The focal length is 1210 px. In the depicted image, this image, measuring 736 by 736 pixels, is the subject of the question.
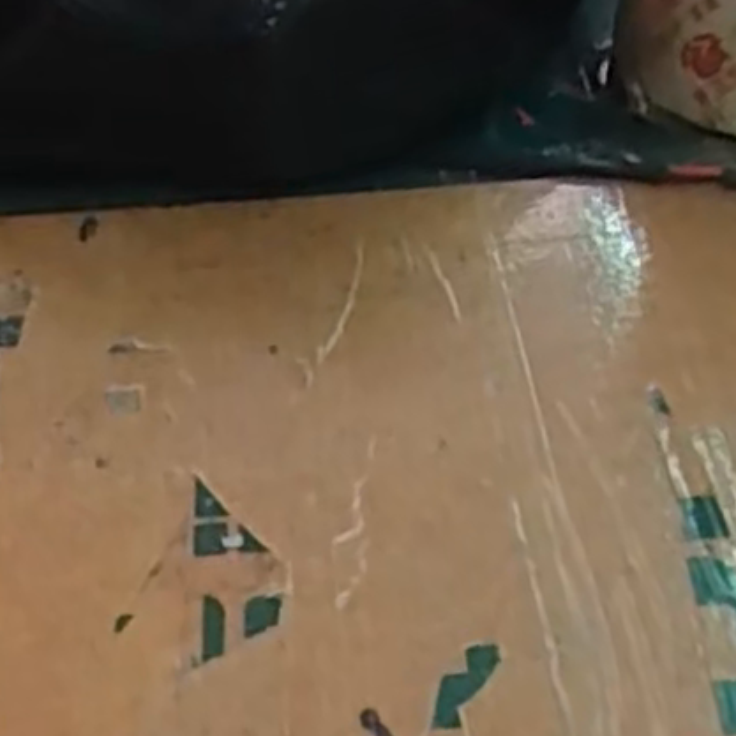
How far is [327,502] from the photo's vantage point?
25.5cm

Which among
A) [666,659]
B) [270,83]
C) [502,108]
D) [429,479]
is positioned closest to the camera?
[666,659]

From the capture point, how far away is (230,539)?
250 millimetres

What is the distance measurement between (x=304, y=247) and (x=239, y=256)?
0.055 feet

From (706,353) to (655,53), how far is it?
0.100 m

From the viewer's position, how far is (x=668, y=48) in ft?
1.085

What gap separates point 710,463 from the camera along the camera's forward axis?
0.847ft

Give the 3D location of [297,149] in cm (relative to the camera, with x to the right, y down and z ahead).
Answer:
(-1.9, -5.8, 32.1)

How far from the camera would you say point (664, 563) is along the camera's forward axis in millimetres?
243

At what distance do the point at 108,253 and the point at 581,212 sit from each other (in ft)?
0.400

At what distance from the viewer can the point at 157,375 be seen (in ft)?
0.918

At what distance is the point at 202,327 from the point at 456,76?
10.5cm

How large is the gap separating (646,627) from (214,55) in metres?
0.165

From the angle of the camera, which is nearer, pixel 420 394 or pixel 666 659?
pixel 666 659

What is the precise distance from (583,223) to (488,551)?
101 mm

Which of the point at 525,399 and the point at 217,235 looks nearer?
the point at 525,399

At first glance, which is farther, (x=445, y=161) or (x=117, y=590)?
(x=445, y=161)

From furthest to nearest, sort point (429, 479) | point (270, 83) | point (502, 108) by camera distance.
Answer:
point (502, 108), point (270, 83), point (429, 479)

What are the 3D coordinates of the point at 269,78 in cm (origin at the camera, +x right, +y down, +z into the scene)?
(-2.5, -7.3, 30.2)

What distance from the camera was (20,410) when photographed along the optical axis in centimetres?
27.4

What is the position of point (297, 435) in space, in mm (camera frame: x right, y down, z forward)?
(-16, 15, 267)

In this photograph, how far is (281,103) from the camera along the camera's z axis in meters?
0.309

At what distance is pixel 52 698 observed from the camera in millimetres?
227
